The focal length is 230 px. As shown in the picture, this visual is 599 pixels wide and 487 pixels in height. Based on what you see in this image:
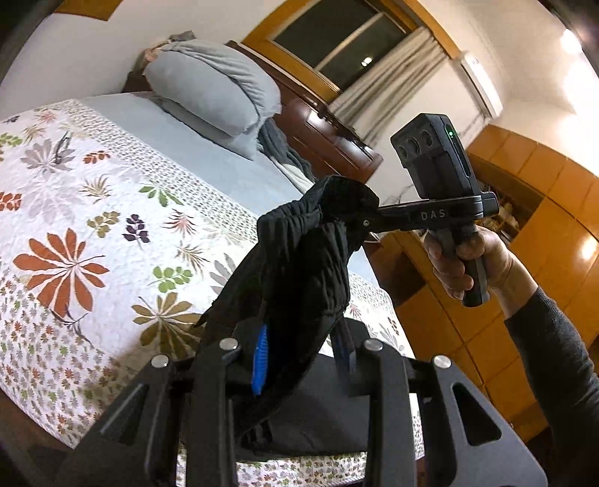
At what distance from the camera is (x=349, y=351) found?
0.260ft

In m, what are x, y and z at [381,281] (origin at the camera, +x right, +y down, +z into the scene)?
(0.903, 0.387, 2.453)

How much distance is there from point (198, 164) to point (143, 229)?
465 mm

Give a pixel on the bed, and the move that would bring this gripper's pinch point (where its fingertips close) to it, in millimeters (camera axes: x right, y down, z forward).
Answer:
(112, 232), offset (-360, -61, 201)

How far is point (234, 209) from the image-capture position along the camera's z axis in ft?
2.476

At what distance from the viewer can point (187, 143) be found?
0.835 meters

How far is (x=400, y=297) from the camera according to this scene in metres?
2.364

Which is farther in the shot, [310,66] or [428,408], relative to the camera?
[310,66]

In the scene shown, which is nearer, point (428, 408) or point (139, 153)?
point (428, 408)

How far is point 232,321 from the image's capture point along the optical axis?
0.149 meters

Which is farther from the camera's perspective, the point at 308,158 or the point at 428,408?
the point at 308,158

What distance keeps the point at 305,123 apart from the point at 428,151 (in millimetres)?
1873

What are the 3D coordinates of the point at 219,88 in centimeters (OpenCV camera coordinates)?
(-39.6, -77.1, 88.0)

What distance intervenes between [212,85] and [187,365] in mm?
1203

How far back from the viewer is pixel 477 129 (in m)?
1.938

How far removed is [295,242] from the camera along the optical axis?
0.369ft

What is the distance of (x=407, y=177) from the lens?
2259 millimetres

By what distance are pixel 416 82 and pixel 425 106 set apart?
0.305m
